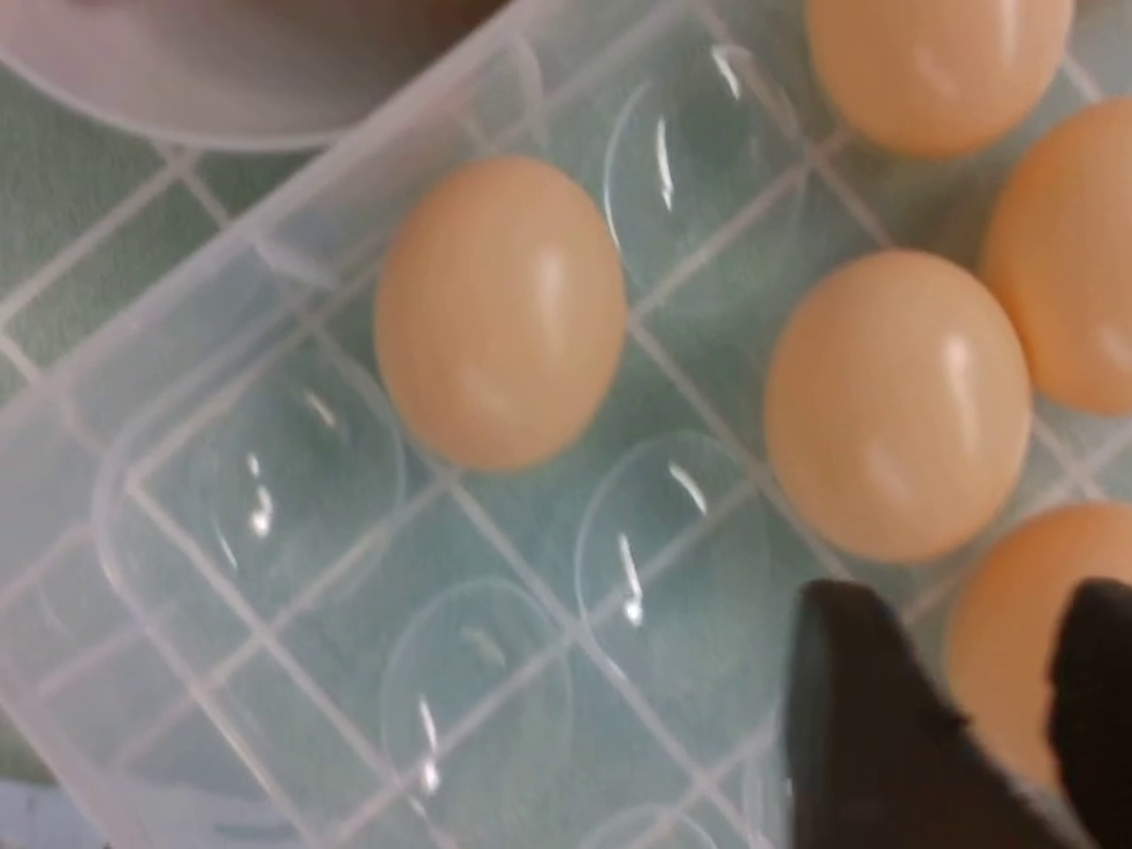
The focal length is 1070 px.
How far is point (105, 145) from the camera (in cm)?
22.0
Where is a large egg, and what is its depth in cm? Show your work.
Position in the image: (501, 290)
Opposite edges: (500, 158), (500, 469)
Apparent size = 469 - 158 = 311 px
Real size ≈ 5.2 cm
Depth = focal length · real size / apparent size = 1070 · 5.2 / 311 = 17.9 cm
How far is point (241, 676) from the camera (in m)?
0.22
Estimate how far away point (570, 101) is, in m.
0.21
